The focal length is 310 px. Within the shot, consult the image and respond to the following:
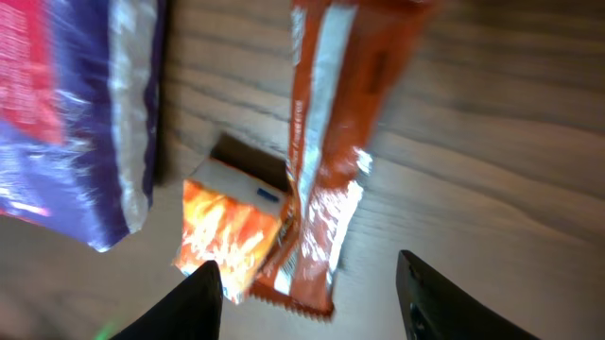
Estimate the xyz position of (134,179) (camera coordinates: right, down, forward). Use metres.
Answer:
(-0.083, 0.006, 0.154)

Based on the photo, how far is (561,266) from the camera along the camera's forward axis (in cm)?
14.8

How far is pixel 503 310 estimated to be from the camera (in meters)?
0.170

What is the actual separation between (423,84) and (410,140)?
0.082ft

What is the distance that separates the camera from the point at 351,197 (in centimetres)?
13.1

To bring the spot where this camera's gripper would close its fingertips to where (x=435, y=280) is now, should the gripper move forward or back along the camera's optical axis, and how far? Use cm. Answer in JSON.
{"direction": "back", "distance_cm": 2.2}

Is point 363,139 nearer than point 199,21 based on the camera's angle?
Yes

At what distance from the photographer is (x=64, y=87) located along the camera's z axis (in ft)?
0.342

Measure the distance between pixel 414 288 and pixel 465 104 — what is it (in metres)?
0.082

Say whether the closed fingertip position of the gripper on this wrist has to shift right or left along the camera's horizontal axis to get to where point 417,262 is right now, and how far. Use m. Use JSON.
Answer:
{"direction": "right", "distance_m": 0.032}

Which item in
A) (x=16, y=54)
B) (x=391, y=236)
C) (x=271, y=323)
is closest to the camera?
(x=16, y=54)

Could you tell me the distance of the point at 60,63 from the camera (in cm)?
10.0

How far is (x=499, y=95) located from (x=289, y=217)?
0.347 feet

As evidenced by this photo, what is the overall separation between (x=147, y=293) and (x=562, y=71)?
312 millimetres

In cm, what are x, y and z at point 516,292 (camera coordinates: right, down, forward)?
(11.6, 6.6, 16.2)

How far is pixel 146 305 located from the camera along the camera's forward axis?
27.8cm

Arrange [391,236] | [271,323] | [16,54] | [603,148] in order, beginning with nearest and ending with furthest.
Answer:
[16,54]
[603,148]
[391,236]
[271,323]

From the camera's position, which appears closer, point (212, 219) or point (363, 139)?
point (363, 139)

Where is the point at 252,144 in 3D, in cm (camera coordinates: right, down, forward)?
(-2.4, -1.3, 15.9)

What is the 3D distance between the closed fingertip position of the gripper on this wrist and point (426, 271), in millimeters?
38

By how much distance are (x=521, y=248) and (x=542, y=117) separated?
0.068 m

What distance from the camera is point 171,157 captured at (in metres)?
0.179

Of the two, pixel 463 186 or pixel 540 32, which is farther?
pixel 463 186

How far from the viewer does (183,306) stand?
6.5cm

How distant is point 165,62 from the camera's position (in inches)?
5.86

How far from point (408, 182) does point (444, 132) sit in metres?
0.029

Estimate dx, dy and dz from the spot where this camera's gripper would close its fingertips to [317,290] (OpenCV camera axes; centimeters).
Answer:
(1.0, 3.1, 7.1)
